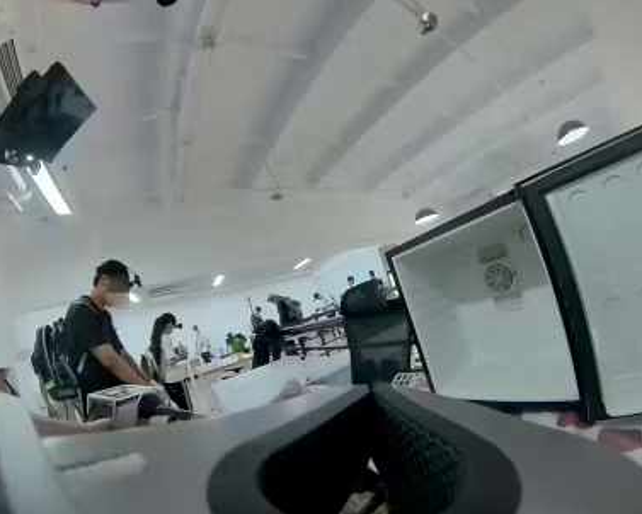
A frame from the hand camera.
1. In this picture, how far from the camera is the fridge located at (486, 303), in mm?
Around 674 mm
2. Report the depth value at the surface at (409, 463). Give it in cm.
Around 7.0 cm
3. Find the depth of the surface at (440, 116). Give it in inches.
Around 144.0 in
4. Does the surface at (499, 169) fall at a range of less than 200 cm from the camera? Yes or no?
No
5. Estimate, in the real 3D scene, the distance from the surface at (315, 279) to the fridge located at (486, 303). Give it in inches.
Around 188.5 in
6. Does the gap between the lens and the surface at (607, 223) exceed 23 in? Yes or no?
No
